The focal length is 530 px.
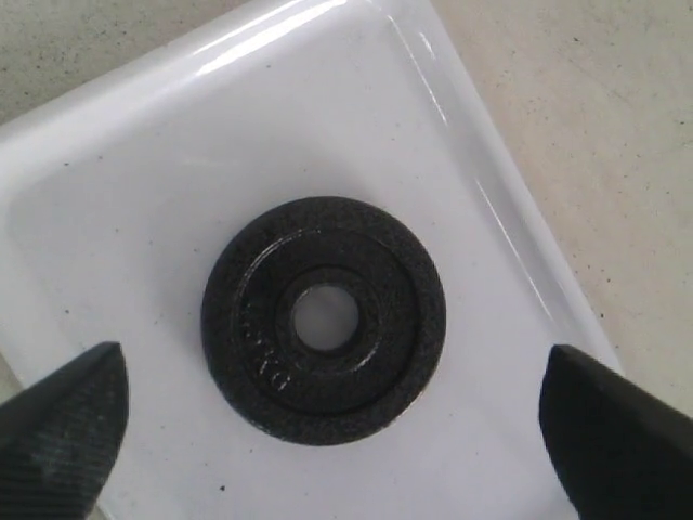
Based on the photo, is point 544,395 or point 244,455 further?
point 244,455

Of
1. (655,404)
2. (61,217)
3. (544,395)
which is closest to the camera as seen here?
(655,404)

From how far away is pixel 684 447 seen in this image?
0.08 m

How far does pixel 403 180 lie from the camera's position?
0.702ft

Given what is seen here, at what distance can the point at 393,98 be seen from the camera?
0.700 ft

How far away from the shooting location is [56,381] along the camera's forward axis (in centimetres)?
9.5

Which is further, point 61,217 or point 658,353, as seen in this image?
point 658,353

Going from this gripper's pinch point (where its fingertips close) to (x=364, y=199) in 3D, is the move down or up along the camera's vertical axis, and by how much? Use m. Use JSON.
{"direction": "up", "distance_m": 0.047}

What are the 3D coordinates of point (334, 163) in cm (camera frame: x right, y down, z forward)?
(-0.4, -2.9, 20.9)

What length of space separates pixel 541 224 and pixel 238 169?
0.405 ft

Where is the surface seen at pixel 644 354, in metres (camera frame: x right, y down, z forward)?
(0.131, 0.051, 0.235)

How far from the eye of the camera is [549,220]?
0.23 m

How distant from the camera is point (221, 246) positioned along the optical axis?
0.663 feet

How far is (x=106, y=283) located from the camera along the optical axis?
196 millimetres

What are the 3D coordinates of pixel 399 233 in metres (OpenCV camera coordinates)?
(0.020, -0.002, 0.200)

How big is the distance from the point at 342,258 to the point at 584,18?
0.487 ft

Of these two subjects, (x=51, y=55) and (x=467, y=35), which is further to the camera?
(x=467, y=35)

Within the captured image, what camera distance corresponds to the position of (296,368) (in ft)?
0.64

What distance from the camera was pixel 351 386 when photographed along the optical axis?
0.653 feet

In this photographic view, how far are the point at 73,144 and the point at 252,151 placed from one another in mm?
63

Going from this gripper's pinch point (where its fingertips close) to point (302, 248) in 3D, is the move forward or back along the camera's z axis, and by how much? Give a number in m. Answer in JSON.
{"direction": "forward", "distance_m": 0.075}

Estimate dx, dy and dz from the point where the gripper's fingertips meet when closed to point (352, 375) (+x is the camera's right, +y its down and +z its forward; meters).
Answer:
(0.003, 0.019, 0.079)

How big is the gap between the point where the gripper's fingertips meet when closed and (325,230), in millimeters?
83

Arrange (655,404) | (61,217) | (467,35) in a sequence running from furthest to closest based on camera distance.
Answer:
(467,35), (61,217), (655,404)

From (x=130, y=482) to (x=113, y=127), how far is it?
130 millimetres

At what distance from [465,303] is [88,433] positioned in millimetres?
154

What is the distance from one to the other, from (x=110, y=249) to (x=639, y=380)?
0.23m
